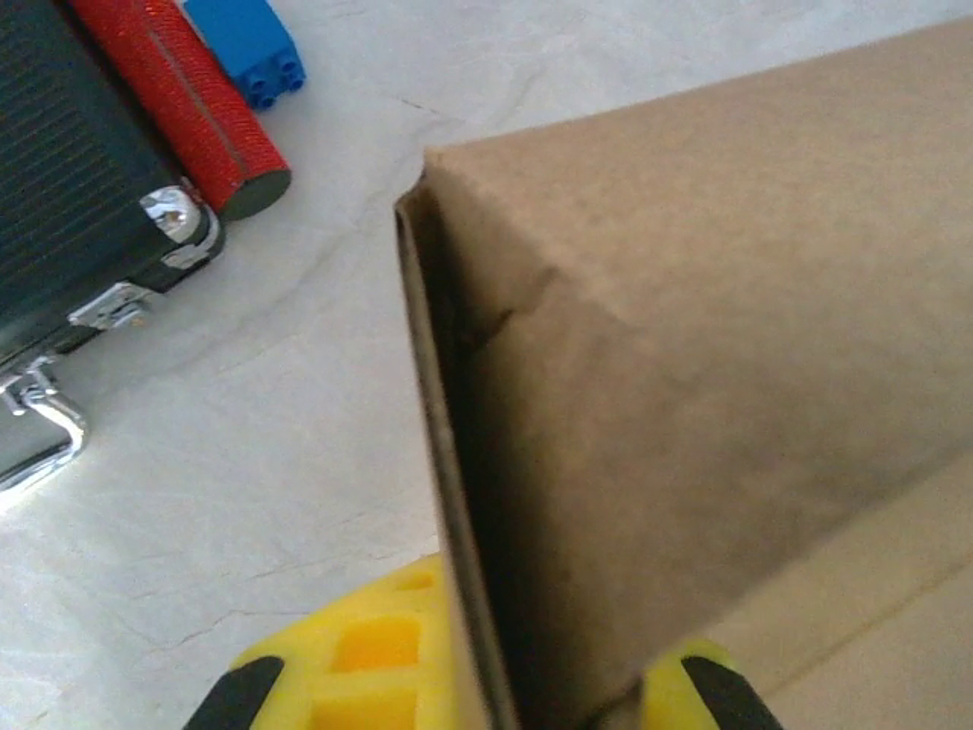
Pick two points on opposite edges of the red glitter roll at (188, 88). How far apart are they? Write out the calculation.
Physical size ≈ 3.5 cm
Endpoints: (150, 115), (219, 68)
Size in pixels = √((219 − 150)² + (115 − 68)²) = 83 px
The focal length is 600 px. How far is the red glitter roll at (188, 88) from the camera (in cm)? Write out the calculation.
Distance = focal length × physical size ÷ size in pixels = 600 × 3.5 ÷ 83 = 25.3 cm
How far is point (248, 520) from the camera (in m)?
0.281
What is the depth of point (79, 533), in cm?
27.3
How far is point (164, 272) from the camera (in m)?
0.247
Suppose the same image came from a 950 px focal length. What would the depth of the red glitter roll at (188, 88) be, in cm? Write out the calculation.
Distance = focal length × physical size ÷ size in pixels = 950 × 3.5 ÷ 83 = 40.1 cm
